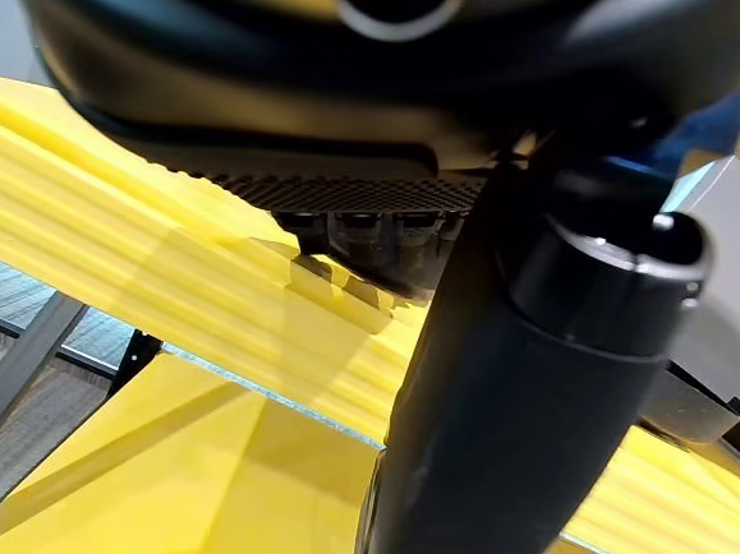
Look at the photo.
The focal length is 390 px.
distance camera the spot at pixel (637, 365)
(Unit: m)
0.058
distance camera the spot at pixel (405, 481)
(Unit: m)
0.082
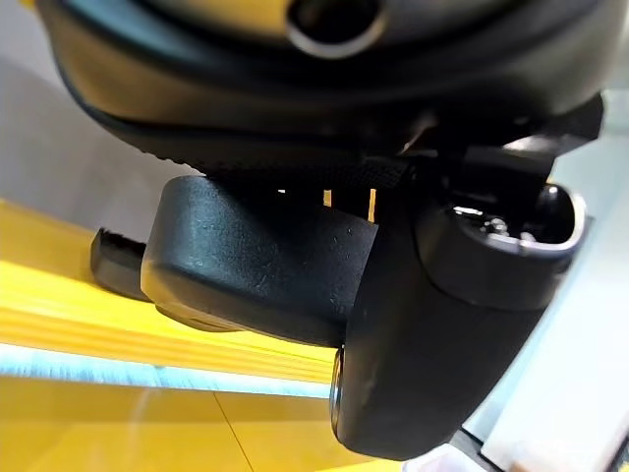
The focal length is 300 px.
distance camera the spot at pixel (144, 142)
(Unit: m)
0.062
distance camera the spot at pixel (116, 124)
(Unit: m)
0.059
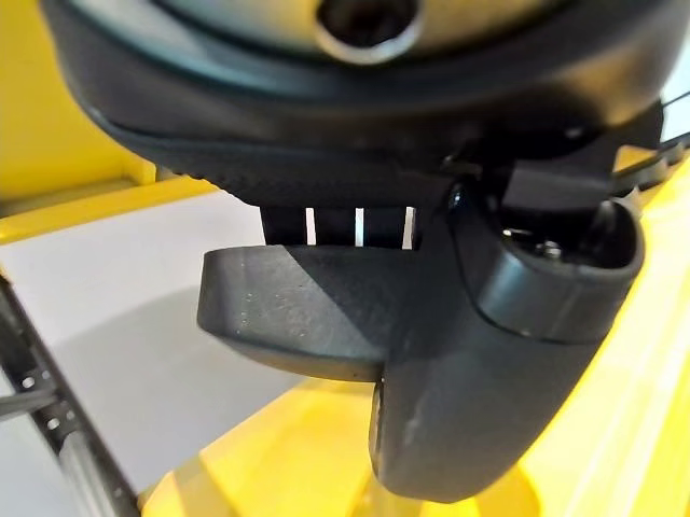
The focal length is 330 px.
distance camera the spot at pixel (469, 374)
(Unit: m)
0.067
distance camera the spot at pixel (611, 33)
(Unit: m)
0.043
